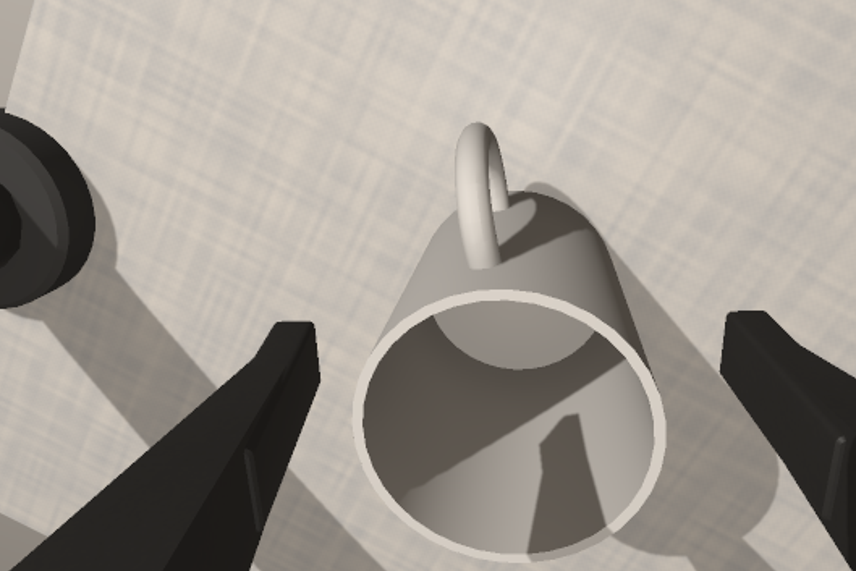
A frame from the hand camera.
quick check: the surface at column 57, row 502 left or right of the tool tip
left
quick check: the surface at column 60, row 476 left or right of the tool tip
left
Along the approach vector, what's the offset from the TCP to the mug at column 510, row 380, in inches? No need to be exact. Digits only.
5
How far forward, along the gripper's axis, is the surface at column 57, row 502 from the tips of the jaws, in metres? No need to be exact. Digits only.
0.15
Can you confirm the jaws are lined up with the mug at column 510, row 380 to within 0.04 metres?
no
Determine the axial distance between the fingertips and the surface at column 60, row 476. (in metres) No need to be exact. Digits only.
0.16
